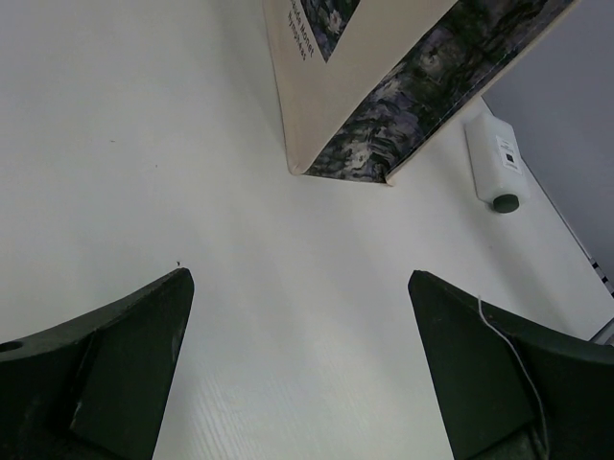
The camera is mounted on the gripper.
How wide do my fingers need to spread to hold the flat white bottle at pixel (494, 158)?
8.3 centimetres
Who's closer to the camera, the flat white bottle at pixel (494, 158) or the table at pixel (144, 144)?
the table
